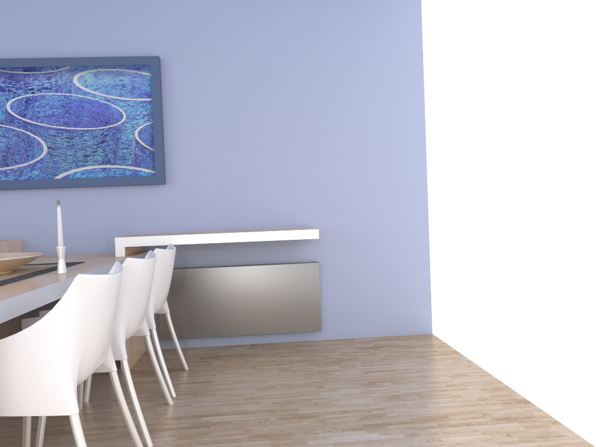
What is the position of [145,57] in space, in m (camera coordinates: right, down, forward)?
(-1.07, -1.17, 3.63)

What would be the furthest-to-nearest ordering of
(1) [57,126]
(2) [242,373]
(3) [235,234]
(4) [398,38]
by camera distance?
(4) [398,38] → (1) [57,126] → (3) [235,234] → (2) [242,373]

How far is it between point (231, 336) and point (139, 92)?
1848mm

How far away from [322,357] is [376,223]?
42.6 inches

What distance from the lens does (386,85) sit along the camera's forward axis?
383cm

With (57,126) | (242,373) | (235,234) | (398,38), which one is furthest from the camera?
(398,38)

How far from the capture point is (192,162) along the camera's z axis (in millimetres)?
3740

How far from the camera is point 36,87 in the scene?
3.58 metres

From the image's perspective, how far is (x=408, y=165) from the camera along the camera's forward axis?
152 inches

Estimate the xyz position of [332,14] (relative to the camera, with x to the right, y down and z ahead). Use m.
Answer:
(0.25, -1.54, 3.79)

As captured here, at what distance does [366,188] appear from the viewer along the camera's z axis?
3.84 metres

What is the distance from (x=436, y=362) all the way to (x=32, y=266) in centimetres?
239

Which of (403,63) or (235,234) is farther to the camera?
(403,63)

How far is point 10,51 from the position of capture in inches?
143

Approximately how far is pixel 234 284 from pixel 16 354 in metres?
2.17

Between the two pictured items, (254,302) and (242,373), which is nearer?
(242,373)

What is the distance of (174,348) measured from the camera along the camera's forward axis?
3745 mm

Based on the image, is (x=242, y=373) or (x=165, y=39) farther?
(x=165, y=39)

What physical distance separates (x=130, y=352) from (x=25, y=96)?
191 centimetres

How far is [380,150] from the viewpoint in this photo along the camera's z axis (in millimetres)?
3840

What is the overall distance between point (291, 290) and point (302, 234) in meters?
0.57

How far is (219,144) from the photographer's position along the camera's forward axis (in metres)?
3.75

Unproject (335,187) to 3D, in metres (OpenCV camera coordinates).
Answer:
(0.28, -0.26, 3.82)
